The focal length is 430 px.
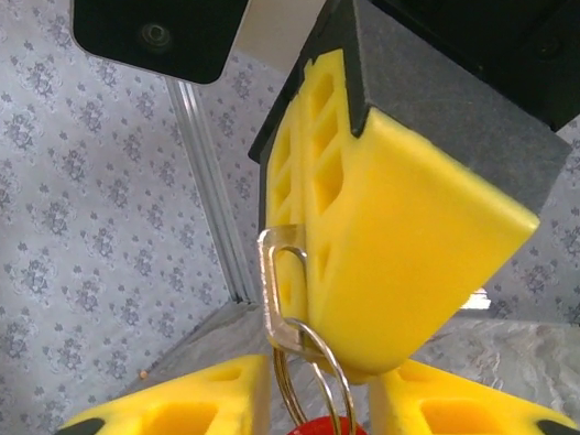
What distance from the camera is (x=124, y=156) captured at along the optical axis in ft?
2.488

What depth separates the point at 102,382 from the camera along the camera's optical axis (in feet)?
2.297

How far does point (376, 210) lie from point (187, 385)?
44 millimetres

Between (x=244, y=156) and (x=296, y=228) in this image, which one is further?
(x=244, y=156)

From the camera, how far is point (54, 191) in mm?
652

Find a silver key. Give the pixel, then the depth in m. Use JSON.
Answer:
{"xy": [276, 286], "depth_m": 0.079}

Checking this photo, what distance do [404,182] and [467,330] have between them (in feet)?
2.130

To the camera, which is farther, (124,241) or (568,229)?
(124,241)

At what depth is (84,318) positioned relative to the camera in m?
0.680

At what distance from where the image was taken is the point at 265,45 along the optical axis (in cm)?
13.8

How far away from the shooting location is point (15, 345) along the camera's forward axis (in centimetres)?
59.6

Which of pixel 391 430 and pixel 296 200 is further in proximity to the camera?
pixel 296 200

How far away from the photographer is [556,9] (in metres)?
0.090

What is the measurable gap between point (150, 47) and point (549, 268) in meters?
0.704

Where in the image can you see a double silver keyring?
[317, 373]

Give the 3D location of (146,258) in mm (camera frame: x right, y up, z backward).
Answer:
(-256, -73, -787)

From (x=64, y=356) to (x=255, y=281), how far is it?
419 mm

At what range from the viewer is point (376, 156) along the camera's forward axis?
0.065 meters

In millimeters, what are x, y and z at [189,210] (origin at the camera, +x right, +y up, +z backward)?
(-201, 13, -884)
